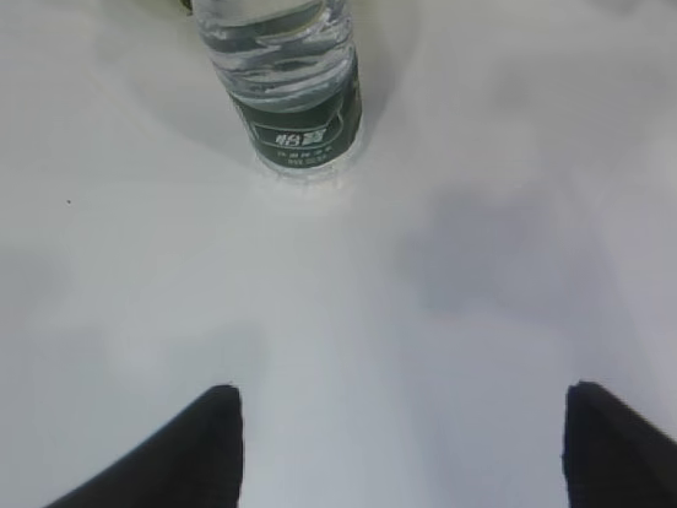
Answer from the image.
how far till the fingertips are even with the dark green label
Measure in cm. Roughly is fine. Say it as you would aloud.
eighteen centimetres
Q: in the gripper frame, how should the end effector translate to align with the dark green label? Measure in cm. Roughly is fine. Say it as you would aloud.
five centimetres to the left, three centimetres up
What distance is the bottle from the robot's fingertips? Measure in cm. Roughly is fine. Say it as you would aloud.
sixteen centimetres
